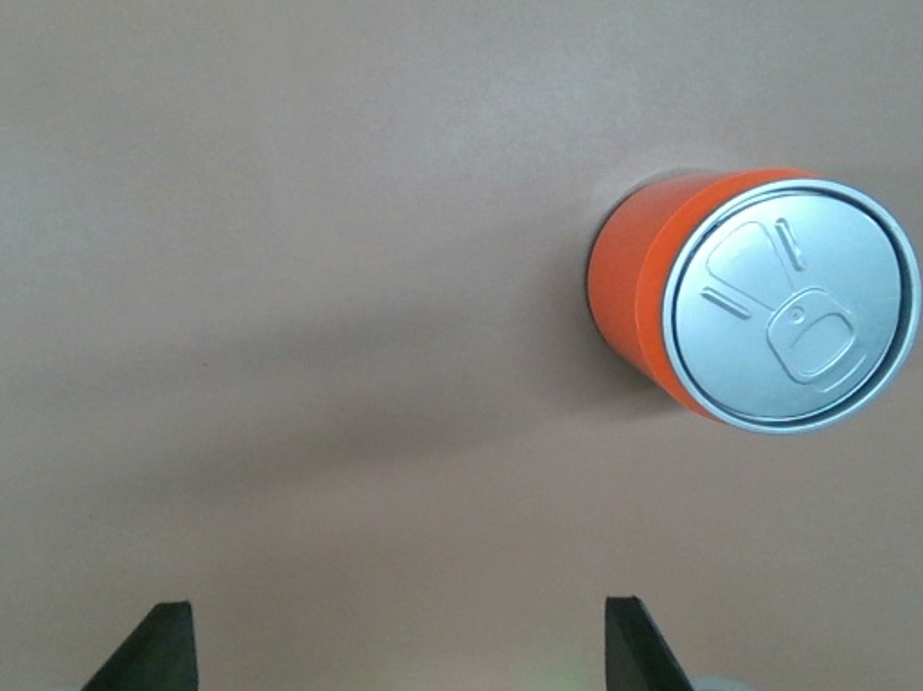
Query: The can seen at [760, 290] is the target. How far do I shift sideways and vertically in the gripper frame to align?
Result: 208 millimetres right and 69 millimetres up
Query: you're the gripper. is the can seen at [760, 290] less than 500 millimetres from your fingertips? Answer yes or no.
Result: Yes
